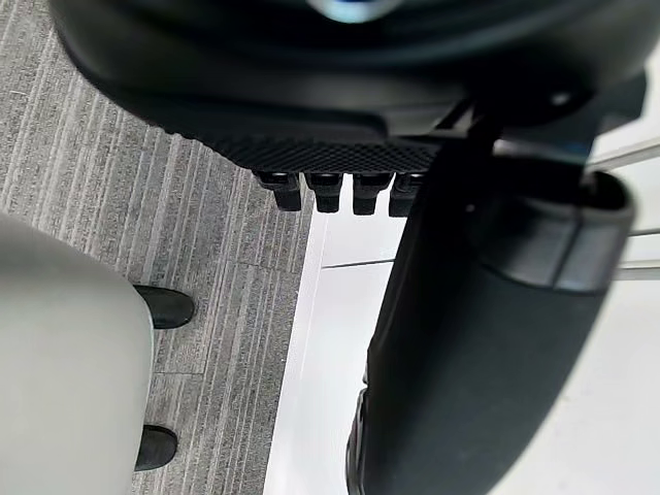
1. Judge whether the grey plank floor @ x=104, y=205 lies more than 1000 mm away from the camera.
No.
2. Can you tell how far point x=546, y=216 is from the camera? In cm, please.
Approx. 3.8 cm.
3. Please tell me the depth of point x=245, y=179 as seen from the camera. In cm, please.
Approx. 60.9 cm.
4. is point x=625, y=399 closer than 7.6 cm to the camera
No.
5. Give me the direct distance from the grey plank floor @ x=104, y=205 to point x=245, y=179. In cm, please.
Approx. 23.7 cm.
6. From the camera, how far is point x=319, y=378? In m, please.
Approx. 0.486 m.
